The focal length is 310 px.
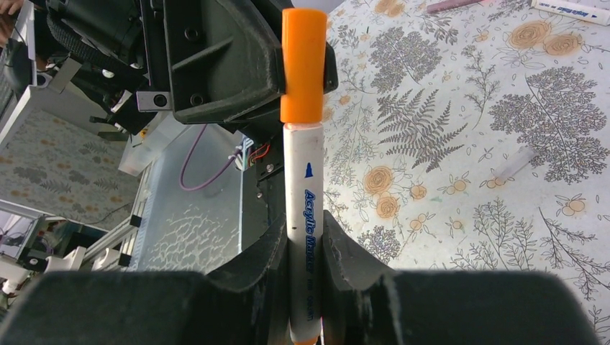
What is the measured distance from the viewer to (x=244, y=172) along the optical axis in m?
0.589

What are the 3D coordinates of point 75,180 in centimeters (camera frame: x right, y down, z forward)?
(-154.4, 2.7, 204.0)

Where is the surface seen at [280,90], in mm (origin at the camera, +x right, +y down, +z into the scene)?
(-8, -24, 87)

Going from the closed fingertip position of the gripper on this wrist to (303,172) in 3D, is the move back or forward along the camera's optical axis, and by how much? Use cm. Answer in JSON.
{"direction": "back", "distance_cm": 4.9}

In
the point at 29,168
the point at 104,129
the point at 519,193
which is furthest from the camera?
the point at 104,129

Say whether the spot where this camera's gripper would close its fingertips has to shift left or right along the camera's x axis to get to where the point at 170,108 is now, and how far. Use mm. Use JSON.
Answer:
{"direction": "left", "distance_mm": 67}

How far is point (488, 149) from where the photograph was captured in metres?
0.321

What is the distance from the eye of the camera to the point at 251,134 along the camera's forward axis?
55.4 centimetres

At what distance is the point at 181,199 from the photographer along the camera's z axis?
707mm

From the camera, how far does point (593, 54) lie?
30.0cm

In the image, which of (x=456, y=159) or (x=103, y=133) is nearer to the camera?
(x=456, y=159)

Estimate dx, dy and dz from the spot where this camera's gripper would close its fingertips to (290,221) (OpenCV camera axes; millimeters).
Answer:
(-5, -3, -44)

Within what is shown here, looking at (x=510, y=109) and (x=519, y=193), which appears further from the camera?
(x=510, y=109)

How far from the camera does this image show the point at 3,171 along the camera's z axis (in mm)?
1770

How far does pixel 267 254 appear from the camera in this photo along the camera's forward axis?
0.295 ft

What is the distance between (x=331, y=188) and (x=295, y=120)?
13.54 inches

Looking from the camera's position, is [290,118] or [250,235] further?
[250,235]

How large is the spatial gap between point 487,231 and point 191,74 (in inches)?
11.08

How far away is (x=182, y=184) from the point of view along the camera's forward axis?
0.736m

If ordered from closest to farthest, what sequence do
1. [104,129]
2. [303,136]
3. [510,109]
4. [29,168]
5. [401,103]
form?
[303,136]
[510,109]
[401,103]
[29,168]
[104,129]

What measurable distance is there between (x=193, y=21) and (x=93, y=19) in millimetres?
108

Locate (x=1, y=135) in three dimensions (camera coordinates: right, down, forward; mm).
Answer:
(-805, -107, 810)

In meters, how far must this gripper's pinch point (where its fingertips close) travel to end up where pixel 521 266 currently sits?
0.218

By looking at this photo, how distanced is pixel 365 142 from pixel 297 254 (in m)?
0.348

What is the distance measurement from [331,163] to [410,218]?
154 mm

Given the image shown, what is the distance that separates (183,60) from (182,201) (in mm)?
618

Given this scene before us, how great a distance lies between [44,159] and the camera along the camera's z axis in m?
1.957
